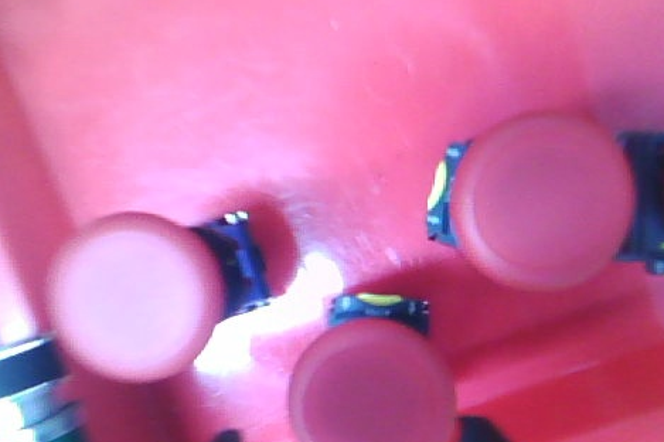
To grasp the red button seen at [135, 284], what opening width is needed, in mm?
38 mm.
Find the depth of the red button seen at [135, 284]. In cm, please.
15.4 cm.
